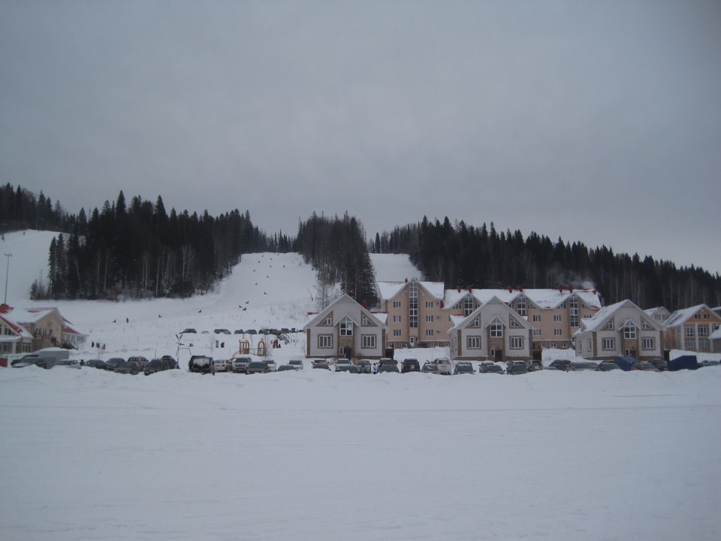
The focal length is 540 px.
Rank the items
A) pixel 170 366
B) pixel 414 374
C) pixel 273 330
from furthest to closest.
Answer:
pixel 273 330 → pixel 170 366 → pixel 414 374

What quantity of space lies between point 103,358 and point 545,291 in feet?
186

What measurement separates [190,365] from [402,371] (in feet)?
47.7

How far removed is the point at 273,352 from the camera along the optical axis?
2185 inches

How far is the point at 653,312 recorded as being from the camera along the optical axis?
254 feet

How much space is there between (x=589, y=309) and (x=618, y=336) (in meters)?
13.7

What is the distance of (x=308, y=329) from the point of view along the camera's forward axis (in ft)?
183

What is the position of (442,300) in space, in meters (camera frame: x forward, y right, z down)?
(71.69, 10.85, 3.91)

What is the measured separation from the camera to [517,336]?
194ft

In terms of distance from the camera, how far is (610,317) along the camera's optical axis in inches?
2372

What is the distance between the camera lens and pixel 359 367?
38281 millimetres

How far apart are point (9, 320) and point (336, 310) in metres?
32.2

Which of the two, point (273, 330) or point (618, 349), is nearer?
point (618, 349)

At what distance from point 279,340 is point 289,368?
2812cm

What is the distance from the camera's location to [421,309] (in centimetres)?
7212

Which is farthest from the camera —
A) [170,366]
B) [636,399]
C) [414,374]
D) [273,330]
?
[273,330]

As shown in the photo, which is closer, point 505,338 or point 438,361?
point 438,361

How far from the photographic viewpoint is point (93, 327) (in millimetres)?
74250

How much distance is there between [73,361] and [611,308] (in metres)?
53.7

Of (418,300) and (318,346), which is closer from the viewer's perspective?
(318,346)

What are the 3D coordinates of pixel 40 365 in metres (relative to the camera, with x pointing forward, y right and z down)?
(31.42, -18.53, 5.49)

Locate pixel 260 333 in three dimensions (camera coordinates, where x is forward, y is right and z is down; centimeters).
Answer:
(7019, -1295, 810)

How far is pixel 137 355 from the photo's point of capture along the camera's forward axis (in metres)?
51.0
